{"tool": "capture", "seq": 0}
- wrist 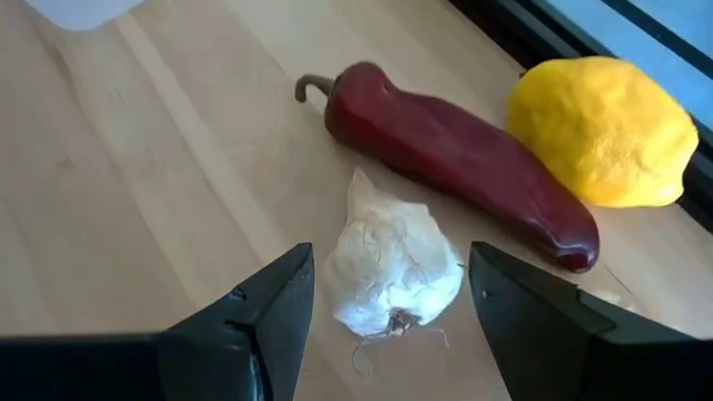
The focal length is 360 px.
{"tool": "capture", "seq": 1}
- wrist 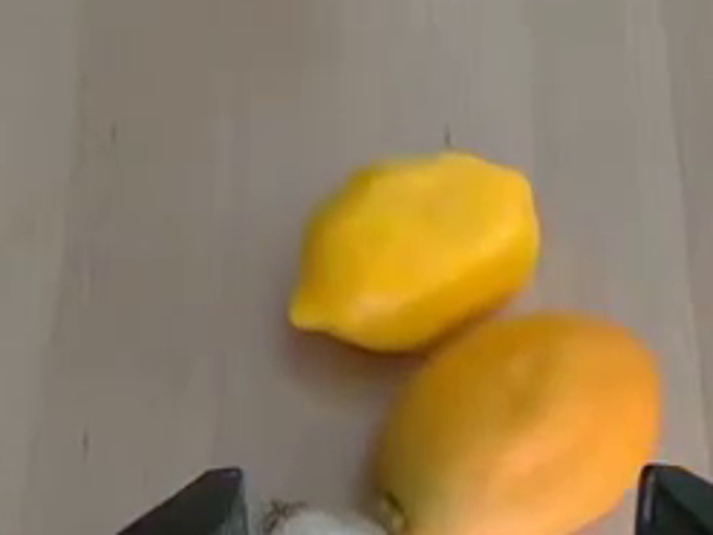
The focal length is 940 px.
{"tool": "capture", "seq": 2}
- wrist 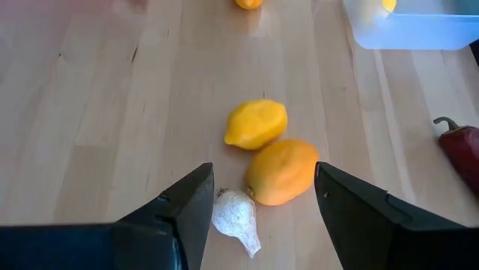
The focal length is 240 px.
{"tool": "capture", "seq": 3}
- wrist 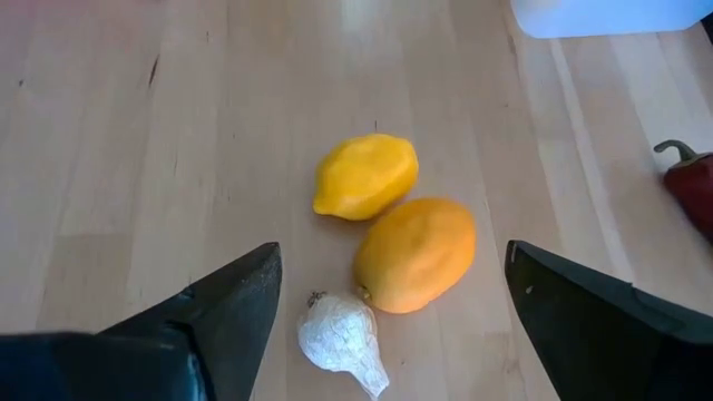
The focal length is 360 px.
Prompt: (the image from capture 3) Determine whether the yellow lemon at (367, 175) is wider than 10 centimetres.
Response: no

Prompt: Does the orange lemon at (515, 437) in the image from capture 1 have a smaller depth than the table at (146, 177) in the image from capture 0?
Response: no

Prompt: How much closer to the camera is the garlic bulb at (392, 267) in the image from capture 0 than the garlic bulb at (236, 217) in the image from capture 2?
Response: 10.1 centimetres

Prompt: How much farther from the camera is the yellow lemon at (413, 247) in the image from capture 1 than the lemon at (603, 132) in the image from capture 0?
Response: 10.8 centimetres

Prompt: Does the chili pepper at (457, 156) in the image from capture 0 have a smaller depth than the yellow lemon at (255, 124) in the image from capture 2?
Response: yes

